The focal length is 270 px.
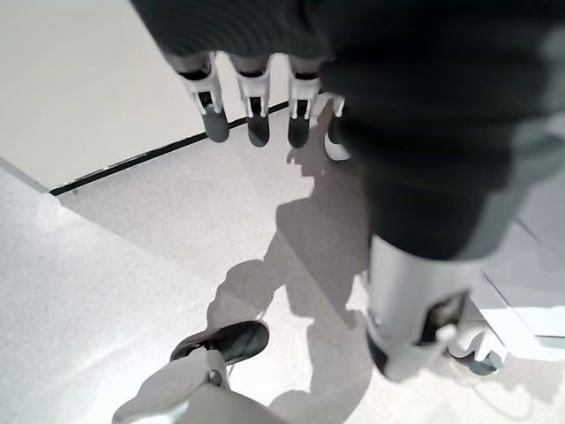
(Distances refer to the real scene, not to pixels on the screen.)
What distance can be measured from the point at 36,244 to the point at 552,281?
36.52 inches

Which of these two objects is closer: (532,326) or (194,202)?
(532,326)

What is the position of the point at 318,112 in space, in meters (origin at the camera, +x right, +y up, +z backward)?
(0.114, 0.346, -0.784)

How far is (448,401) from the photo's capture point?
0.58 metres

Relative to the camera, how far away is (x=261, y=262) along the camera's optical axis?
62.3 cm

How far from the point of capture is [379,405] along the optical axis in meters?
0.56

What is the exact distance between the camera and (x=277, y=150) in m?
0.72

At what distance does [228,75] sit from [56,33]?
296 millimetres

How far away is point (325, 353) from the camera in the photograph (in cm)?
58.0

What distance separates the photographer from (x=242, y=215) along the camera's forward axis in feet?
2.14

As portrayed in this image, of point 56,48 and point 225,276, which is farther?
point 225,276

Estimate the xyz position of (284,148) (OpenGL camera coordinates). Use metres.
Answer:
(0.017, 0.227, -0.729)

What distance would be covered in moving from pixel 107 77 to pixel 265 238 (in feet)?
1.35

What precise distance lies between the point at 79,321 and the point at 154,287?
0.14 m

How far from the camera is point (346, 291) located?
2.060 ft

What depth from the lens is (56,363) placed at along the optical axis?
51.0 centimetres

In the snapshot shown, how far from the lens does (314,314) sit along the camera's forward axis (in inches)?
23.72

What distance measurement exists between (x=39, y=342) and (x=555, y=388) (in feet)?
3.58

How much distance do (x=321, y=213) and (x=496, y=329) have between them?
42.4 centimetres

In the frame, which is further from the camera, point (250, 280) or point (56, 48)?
point (250, 280)

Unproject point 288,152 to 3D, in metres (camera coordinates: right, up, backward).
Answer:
(0.026, 0.217, -0.727)
